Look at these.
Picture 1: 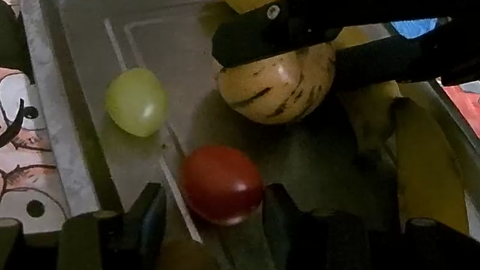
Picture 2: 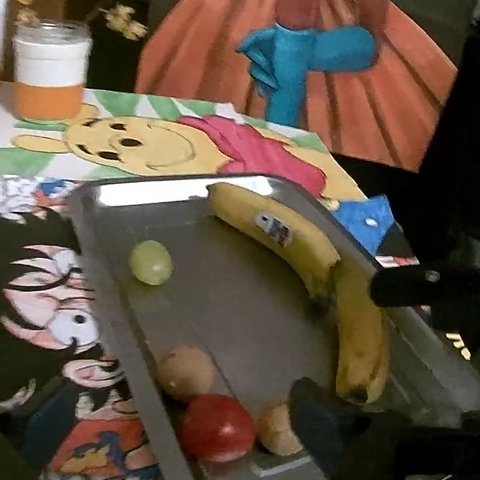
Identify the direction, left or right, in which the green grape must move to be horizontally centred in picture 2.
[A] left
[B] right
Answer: [B] right
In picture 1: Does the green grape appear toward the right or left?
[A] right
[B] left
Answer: [B] left
